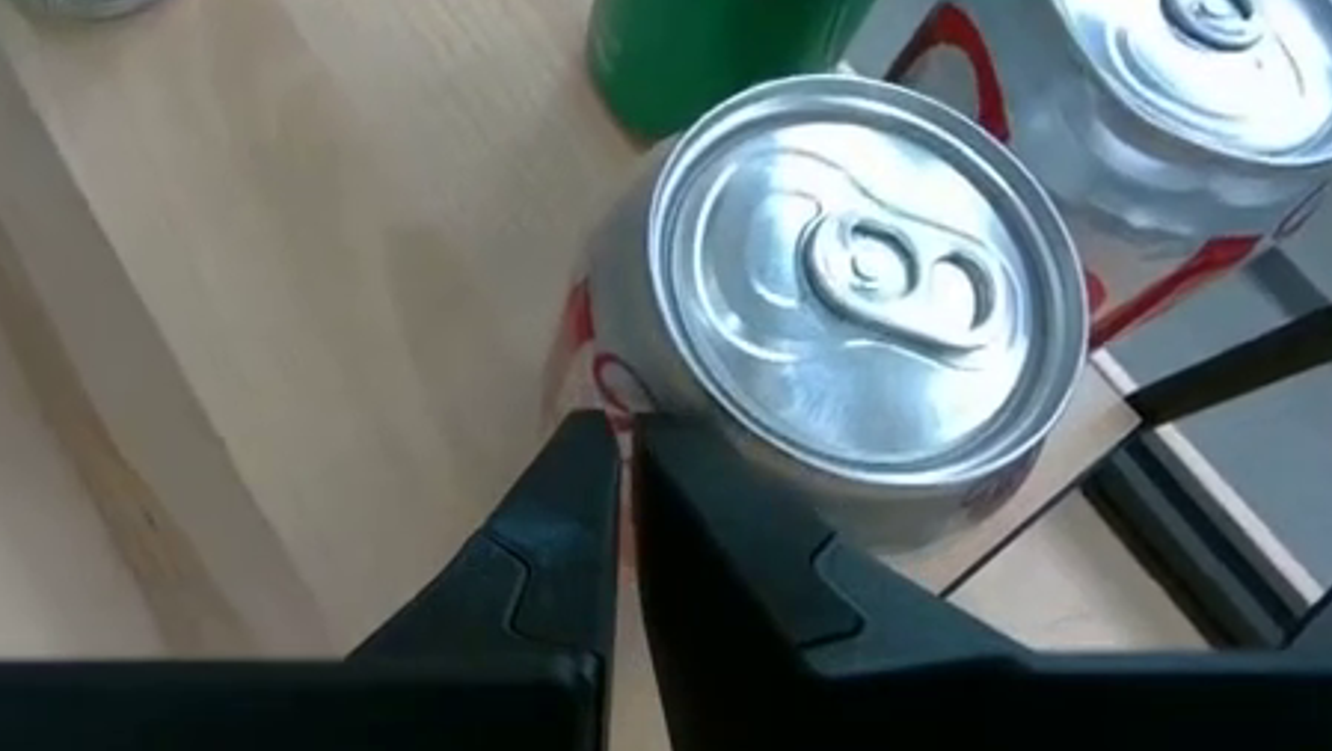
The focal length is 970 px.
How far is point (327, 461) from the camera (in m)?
0.22
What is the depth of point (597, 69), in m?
0.26
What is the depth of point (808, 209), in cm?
12.0
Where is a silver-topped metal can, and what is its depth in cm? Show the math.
Location: (826, 304)
Edge pixels: (620, 199), (1067, 397)
Size in pixels = √((1067 − 620)² + (397 − 199)²) = 489 px
True size ≈ 6.0 cm
Depth = focal length × true size ÷ size in pixels = 970 × 6.0 ÷ 489 = 11.9 cm
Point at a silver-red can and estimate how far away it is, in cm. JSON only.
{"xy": [1155, 37], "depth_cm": 13.5}
